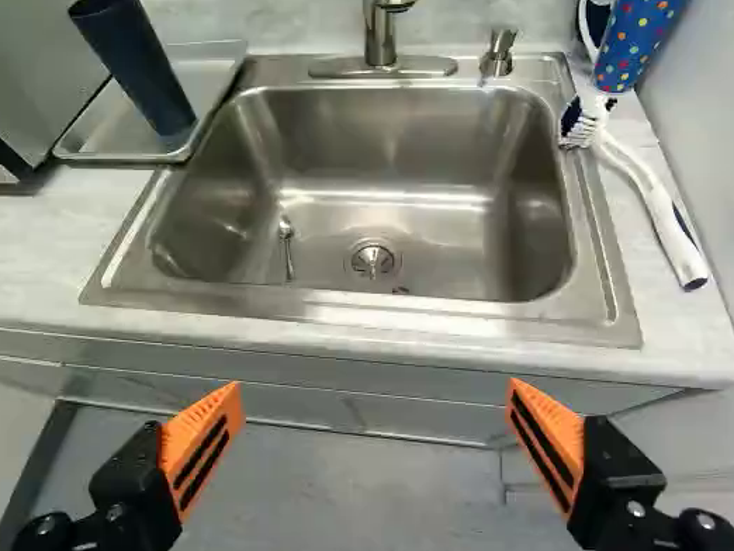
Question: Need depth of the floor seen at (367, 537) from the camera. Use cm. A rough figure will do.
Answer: 91 cm.

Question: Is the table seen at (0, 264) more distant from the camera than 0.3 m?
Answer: yes

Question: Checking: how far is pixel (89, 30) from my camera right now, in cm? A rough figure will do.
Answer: Depth: 44 cm.

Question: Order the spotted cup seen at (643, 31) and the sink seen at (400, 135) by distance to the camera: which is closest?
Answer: The spotted cup is closer.

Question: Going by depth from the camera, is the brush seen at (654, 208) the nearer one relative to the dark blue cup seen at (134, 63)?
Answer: yes

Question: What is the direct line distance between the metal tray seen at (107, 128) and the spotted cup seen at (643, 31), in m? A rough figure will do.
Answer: approx 0.82 m

